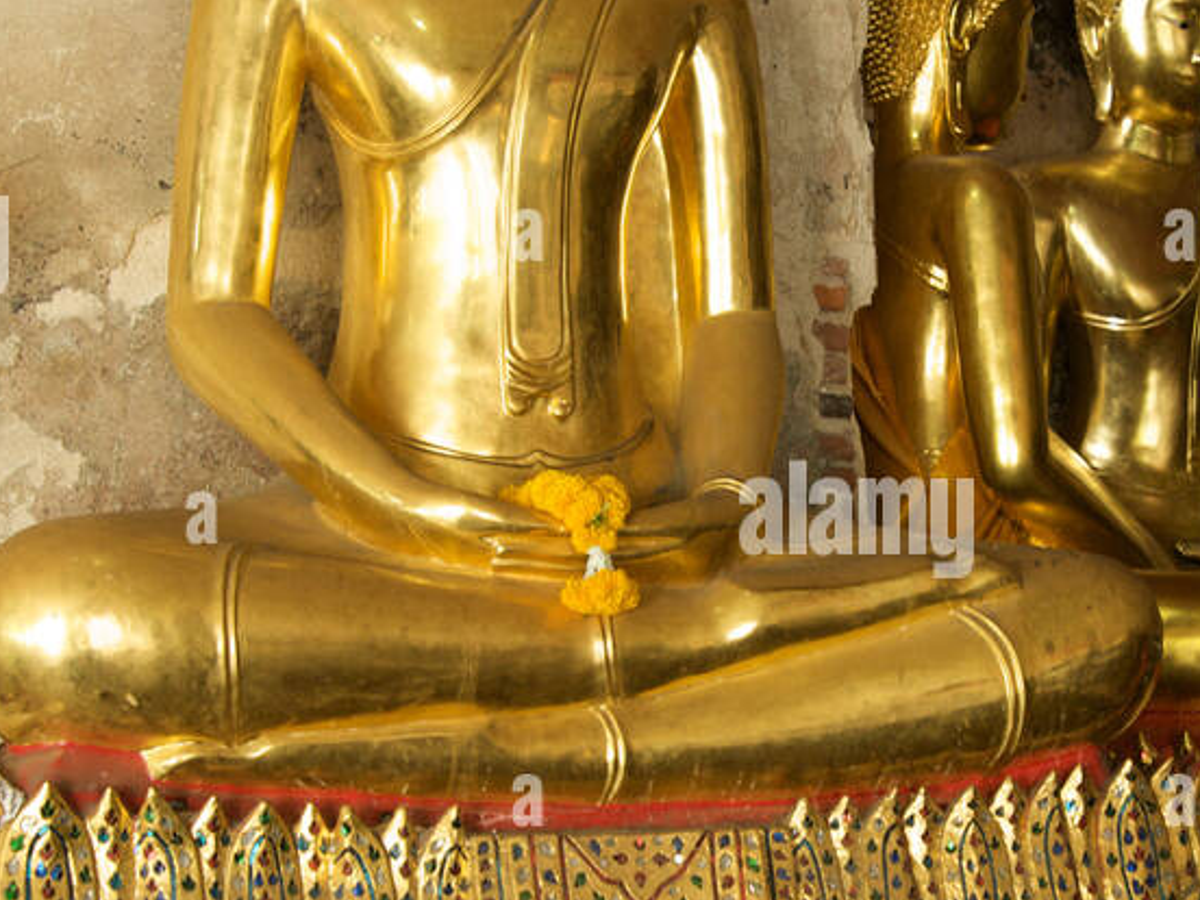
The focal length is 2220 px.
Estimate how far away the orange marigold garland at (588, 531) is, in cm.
275.6
